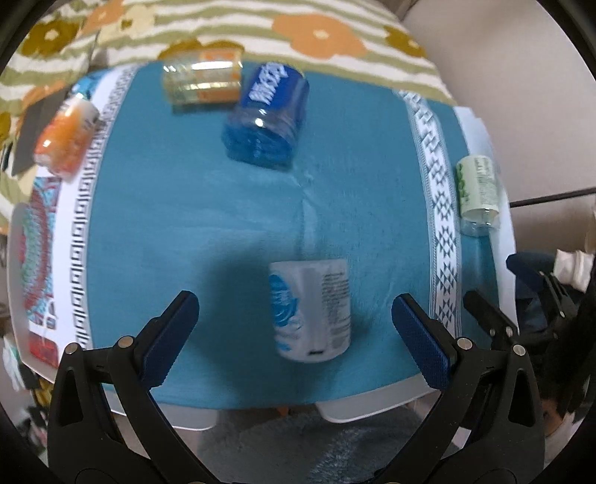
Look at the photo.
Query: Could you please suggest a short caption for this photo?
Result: Gripper above a cloth-covered table
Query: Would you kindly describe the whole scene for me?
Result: A black gripper with two dark blue pads reaches over a table covered with a blue cloth that has white patterned borders. Several bottle-like or container-like items in white, blue, orange and clear plastic are spread across it. A striped fabric with orange and yellow flowers lies beyond the table.
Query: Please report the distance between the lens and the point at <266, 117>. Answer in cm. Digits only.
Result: 16.3
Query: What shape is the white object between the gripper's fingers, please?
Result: It is roughly cylindrical.
